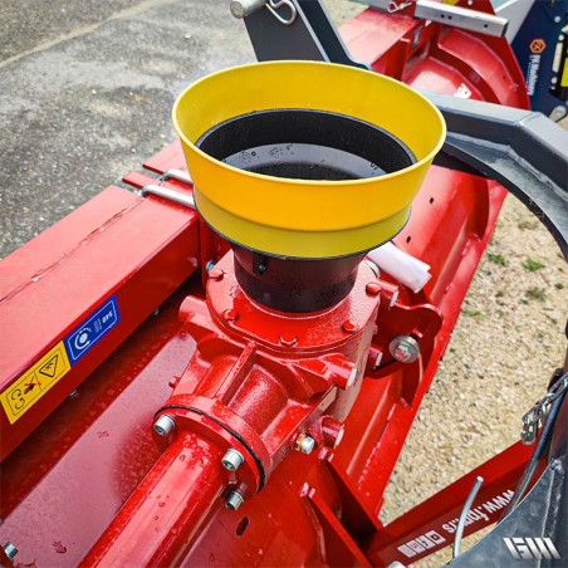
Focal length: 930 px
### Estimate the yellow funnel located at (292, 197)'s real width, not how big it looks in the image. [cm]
24.0 cm

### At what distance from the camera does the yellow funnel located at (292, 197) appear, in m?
0.849 m

